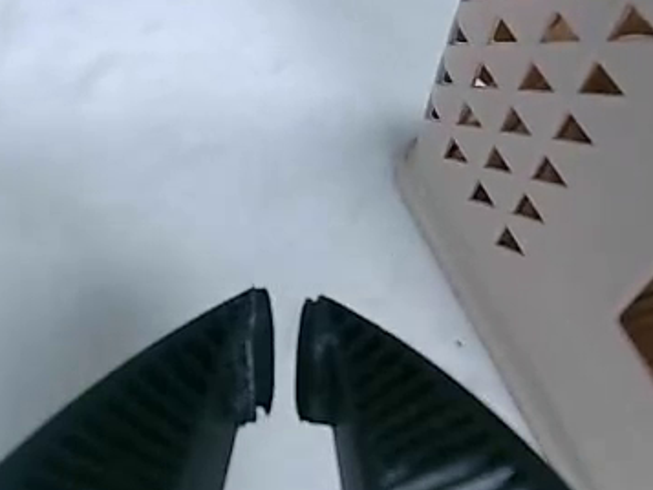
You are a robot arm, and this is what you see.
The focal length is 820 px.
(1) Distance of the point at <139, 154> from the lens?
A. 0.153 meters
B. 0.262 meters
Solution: B
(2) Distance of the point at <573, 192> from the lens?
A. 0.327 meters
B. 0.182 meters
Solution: B
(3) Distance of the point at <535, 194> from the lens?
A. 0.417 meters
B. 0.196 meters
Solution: B
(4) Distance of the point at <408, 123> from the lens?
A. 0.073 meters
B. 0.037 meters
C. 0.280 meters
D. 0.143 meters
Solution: C
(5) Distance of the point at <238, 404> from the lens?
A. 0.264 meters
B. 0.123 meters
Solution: B
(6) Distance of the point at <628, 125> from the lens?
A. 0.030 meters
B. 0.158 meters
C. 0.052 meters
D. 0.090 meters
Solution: B
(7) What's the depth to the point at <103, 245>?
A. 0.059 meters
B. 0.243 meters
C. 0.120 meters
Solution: B
